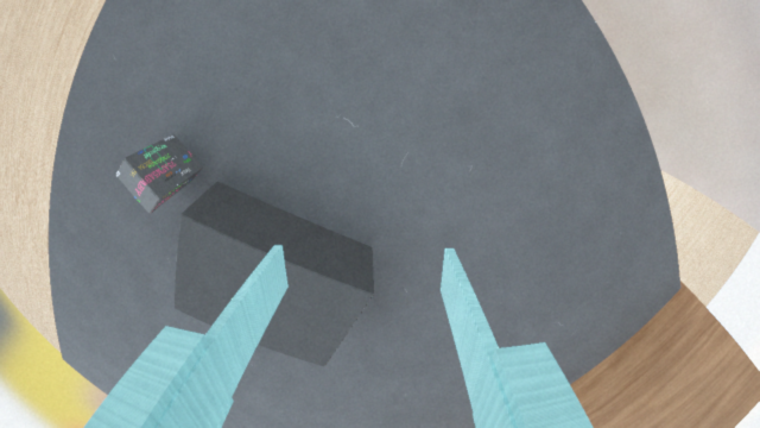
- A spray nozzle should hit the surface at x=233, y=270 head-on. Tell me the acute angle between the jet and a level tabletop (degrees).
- ~90°
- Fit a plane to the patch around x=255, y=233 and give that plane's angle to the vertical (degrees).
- ~0°
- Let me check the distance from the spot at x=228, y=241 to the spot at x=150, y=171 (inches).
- ~2.7 inches
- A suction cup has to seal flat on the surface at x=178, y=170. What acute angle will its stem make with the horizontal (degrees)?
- ~0°
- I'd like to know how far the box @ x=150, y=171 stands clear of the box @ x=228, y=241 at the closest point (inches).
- ~0.6 inches
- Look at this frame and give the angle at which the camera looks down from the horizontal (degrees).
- ~63°
